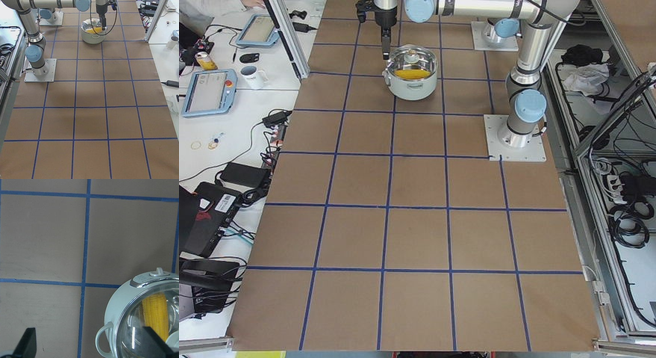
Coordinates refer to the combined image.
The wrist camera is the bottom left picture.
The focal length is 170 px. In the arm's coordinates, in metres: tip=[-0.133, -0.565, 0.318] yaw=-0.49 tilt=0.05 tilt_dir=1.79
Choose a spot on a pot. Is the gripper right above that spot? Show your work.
Pot: at (121, 302)
Spot straight below the gripper: (82, 282)
Offset right in the image ≈ 0.083 m
Offset up in the image ≈ -0.030 m
Image right, in the arm's axes = (cos(yaw), sin(yaw)) = (cos(-0.49), sin(-0.49)) = (0.882, -0.471)
Image up, in the arm's axes = (-sin(yaw), cos(yaw)) = (0.471, 0.882)
Move = offset right × image right + offset up × image up = 0.083 × (0.882, -0.471) + (-0.030) × (0.471, 0.882) = (0.059, -0.066) m
New position = tip + move = (-0.133, -0.565) + (0.059, -0.066) = (-0.074, -0.631) m
Distance to move = √(0.059² + (-0.066)²) = 0.089 m
Lined up (within 0.02 m)? 0.089 ≥ 0.02, so no
